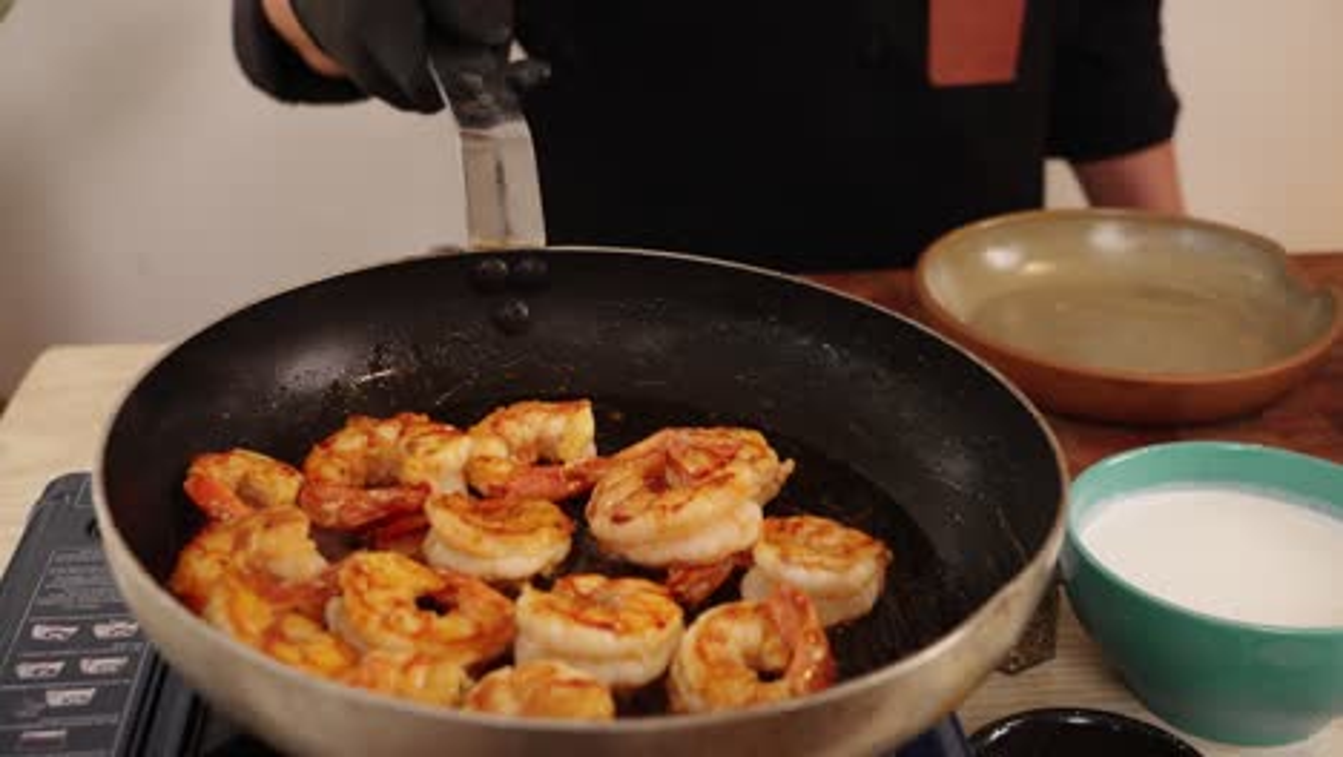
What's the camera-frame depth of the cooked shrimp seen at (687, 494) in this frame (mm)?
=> 639 mm
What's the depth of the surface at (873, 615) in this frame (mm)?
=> 640 mm
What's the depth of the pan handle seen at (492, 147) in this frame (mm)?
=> 704 mm
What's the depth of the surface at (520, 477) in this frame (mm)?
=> 684 mm
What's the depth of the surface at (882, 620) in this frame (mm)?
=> 640 mm
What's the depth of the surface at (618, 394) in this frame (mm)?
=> 748 mm
